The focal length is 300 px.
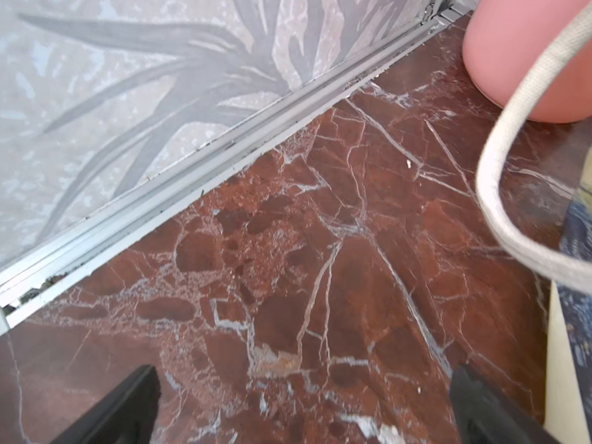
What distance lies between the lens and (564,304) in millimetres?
185

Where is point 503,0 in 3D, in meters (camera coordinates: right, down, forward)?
(0.199, -0.199, 0.274)

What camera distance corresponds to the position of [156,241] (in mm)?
232

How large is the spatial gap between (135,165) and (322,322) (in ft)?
0.736

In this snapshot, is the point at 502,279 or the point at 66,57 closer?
the point at 66,57

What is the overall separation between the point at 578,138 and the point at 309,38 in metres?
0.316

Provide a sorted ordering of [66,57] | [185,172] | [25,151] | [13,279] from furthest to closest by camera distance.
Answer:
[185,172], [13,279], [25,151], [66,57]

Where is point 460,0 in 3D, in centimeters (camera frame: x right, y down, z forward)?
(25.4, -31.9, 44.2)

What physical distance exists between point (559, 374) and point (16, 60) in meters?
0.382

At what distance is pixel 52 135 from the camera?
22.2 centimetres

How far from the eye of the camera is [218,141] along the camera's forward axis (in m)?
0.334

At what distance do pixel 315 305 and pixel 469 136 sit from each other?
23.4 cm

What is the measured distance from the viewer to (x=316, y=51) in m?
0.360

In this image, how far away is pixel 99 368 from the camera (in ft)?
0.632

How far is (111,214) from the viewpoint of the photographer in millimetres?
284

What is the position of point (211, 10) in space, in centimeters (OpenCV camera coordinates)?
(-6.9, -16.3, 24.0)

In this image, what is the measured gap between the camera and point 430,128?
0.999ft

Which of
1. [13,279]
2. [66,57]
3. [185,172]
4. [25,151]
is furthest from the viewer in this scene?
[185,172]

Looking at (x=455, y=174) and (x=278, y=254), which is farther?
(x=455, y=174)

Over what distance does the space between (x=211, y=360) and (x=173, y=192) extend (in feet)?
0.502

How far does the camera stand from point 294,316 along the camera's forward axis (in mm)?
214

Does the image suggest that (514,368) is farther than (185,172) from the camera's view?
No

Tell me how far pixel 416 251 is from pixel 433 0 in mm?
418
